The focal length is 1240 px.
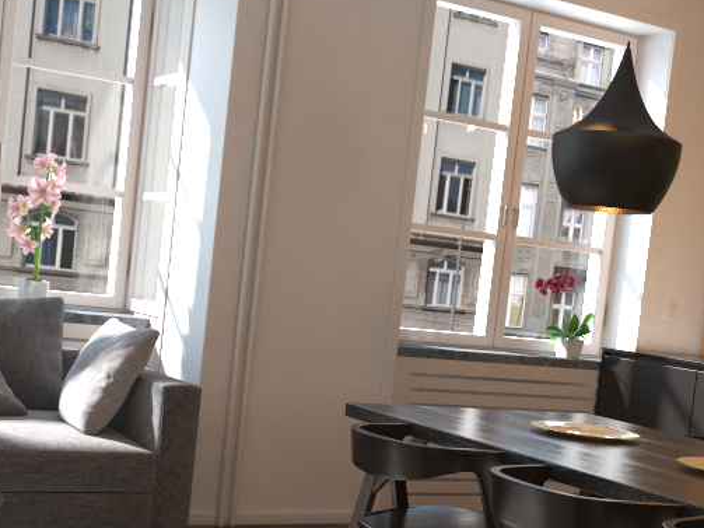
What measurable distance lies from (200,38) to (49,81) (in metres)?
51.0

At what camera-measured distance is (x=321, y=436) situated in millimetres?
5406

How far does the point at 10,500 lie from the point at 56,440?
10.8 inches

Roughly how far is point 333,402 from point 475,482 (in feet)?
2.91

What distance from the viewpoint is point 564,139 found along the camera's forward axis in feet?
12.9

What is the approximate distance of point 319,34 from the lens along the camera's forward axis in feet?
17.4

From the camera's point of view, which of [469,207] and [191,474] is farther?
[469,207]

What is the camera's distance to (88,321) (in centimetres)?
551

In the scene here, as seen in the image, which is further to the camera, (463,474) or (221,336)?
(463,474)

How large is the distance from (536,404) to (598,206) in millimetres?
2008

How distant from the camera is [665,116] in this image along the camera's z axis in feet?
20.7

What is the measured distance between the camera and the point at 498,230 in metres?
6.12

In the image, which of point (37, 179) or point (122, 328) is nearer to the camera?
point (122, 328)

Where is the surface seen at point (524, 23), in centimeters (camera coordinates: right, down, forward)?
(84, -116, 613)

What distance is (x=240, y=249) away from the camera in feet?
17.0

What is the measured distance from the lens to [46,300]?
5156 millimetres

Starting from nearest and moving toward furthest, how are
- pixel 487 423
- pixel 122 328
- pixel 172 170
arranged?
pixel 487 423, pixel 122 328, pixel 172 170

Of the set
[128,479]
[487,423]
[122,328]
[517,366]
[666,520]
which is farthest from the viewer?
[517,366]

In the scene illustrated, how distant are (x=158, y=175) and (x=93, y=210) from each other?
25.5 m

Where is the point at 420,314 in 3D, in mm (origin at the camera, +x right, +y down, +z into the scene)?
(2951, 2184, 53249)

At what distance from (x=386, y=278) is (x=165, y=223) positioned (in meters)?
1.02

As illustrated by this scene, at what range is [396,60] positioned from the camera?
5.50m

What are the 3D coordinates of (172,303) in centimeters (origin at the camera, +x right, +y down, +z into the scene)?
(-79, 17, 543)
